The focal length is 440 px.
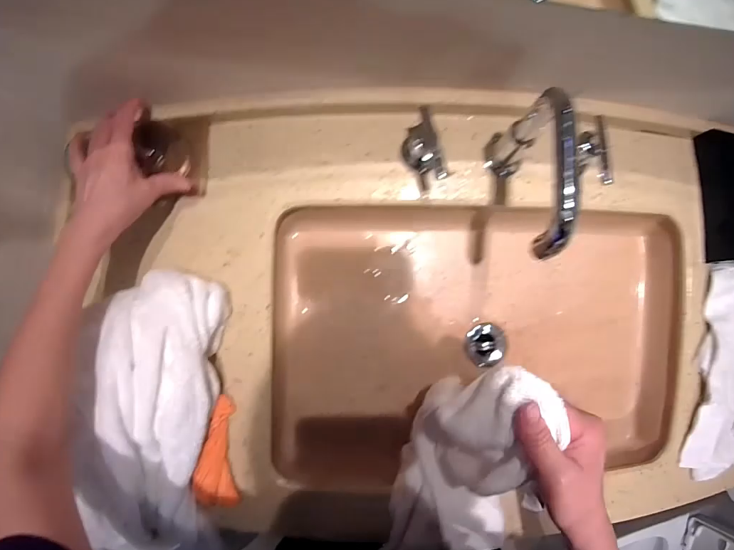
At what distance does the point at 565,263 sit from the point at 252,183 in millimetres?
464

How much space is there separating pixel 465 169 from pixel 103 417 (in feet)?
1.628

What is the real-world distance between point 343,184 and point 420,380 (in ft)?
0.980

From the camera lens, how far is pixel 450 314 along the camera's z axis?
618 mm

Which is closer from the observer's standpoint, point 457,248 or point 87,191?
point 87,191

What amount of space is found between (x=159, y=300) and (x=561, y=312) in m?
0.551

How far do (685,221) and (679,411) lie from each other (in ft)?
0.878

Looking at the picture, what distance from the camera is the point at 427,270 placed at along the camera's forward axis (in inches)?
24.49

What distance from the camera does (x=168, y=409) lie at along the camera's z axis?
0.393 metres

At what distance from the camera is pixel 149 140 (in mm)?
467

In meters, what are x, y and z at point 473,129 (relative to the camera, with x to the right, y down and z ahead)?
(0.135, -0.176, 0.510)

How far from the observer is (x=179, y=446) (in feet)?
1.310

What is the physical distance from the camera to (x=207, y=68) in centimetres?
42.4

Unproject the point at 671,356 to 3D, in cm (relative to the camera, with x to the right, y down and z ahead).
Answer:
(45.8, 12.0, 52.7)

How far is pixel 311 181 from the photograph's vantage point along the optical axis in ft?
1.697

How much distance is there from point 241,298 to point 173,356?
0.127 metres

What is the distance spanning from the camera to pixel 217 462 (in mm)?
471

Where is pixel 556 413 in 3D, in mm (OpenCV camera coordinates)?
(146, 104, 298)

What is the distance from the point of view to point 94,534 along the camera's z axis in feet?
1.304
